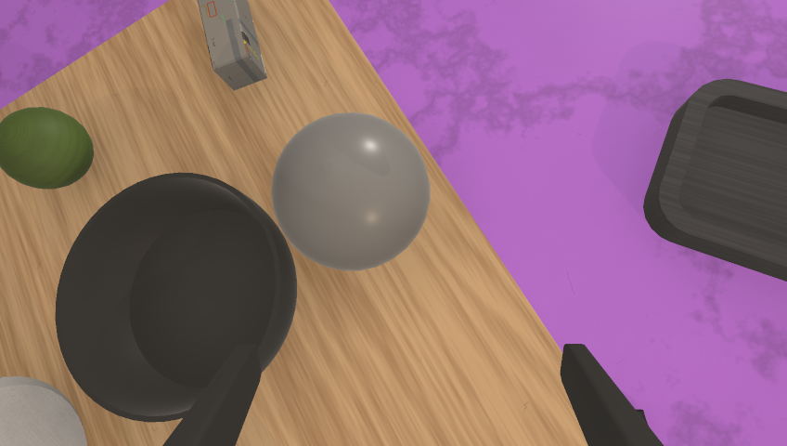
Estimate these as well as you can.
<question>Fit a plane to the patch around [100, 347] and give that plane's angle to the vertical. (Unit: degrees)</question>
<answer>9</answer>
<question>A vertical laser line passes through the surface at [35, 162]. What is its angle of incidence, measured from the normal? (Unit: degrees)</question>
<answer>51</answer>
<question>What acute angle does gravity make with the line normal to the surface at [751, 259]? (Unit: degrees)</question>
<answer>88</answer>
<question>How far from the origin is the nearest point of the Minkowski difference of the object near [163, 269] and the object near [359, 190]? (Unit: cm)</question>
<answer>0.5</answer>
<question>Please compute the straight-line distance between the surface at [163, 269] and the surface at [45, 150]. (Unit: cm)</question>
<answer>8.1</answer>
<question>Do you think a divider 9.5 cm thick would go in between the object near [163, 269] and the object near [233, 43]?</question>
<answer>No.</answer>
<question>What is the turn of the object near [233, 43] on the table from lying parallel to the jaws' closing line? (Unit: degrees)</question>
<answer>73</answer>
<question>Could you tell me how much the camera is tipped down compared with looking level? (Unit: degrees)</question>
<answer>74</answer>
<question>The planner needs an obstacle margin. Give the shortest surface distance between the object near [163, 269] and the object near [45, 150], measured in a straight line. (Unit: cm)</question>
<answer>4.5</answer>
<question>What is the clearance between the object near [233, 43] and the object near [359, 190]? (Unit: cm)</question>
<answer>6.5</answer>
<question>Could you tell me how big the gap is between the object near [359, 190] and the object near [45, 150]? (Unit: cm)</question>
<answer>12.0</answer>
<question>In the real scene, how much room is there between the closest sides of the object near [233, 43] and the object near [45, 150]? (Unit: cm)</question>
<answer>7.9</answer>
